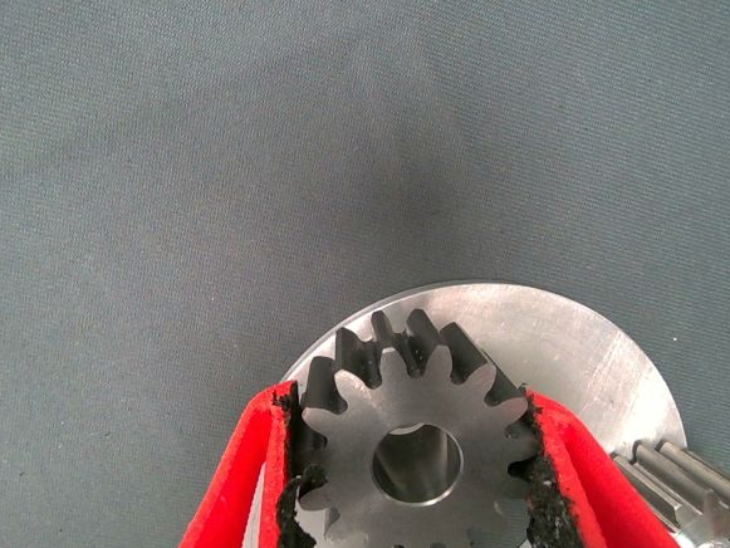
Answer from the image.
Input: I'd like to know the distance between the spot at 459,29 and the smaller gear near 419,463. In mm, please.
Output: 116
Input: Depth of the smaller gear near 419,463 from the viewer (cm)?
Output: 9.1
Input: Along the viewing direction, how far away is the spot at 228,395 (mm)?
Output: 143
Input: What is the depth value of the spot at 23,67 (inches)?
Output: 5.0
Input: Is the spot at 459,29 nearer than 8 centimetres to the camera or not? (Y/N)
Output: N
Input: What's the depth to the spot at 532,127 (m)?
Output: 0.145
